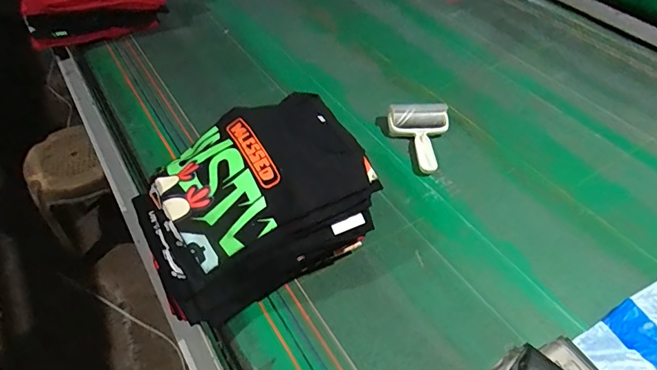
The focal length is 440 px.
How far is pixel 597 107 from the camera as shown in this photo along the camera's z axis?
0.951 metres

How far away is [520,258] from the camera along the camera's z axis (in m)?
0.702

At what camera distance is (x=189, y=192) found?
22.32 inches

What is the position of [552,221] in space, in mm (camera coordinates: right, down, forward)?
(373, 61, 734)

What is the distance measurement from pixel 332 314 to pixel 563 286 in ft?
1.178

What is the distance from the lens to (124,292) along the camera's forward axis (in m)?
1.603

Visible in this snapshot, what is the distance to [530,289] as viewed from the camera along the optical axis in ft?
2.206

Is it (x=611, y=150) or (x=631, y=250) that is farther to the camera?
(x=611, y=150)

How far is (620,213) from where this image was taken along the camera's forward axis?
745 mm

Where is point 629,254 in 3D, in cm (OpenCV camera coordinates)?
(47.6, 11.0, 69.5)

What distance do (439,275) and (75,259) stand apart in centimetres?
139.8

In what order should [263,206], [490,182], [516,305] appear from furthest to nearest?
[490,182]
[516,305]
[263,206]

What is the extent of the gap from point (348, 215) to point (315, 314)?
6.19 inches

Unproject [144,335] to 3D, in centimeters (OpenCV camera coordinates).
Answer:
(-61.3, 50.0, 146.3)

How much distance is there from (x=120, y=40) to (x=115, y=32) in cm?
3.4

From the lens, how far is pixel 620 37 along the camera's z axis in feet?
3.825

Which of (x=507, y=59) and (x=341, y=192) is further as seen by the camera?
(x=507, y=59)

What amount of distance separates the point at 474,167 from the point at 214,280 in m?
0.514

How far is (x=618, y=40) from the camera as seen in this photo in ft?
3.750

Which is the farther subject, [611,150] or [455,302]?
[611,150]

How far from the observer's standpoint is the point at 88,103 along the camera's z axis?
1052 millimetres

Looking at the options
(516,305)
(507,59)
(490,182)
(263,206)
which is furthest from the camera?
(507,59)

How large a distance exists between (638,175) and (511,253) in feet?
1.045
